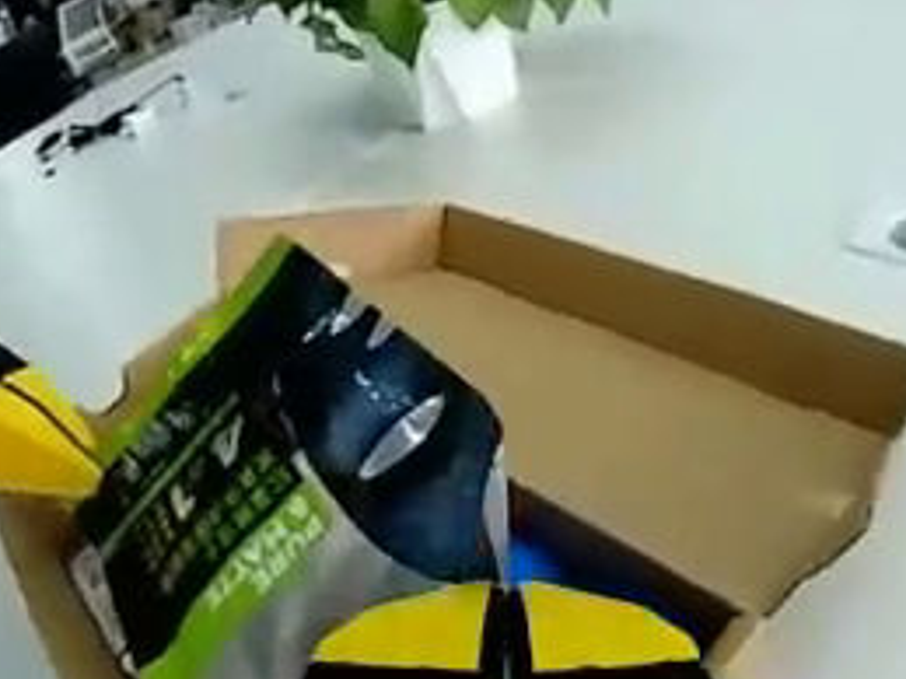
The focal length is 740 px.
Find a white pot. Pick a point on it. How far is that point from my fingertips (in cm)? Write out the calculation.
Where the fingertips would meet: at (565, 565), depth ≈ 12.8 cm
White pot: at (459, 82), depth ≈ 68.2 cm
Ahead = object depth − fingertip depth = 68.2 − 12.8 = 55.4 cm
Right of the fingertips ≈ -5.3 cm
Down from the fingertips ≈ -22.8 cm
Distance = √(ahead² + right² + down²) = √(55.4² + (-5.3)² + (-22.8)²) = 60.1 cm
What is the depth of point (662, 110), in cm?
63.0
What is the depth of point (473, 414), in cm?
15.7
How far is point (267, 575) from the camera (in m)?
0.16
